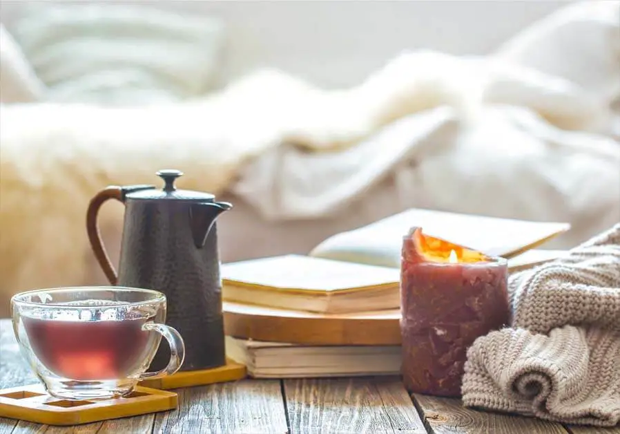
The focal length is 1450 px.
Let's figure out how wide the dark metal teapot is. A rough figure will do. Tell me briefly. Width-wise, the dark metal teapot comes in at 0.11 metres.
How far do you reckon the open book located at x=376, y=262 is from the dark metal teapot located at x=170, y=261? A rough figure will do. Use a full sentence. The actual distance between the open book located at x=376, y=262 and the dark metal teapot located at x=170, y=261 is close to 0.25 metres.
Looking at this picture, how long is the open book located at x=376, y=262? A rough figure will do. Use a full sentence. The longest visible dimension of the open book located at x=376, y=262 is 0.30 metres.
Please identify which of the open book located at x=376, y=262 and the wooden tray located at x=311, y=325 is nearest the camera. Use a full sentence. Of the two, the open book located at x=376, y=262 and the wooden tray located at x=311, y=325, the one nearest the camera is the wooden tray.
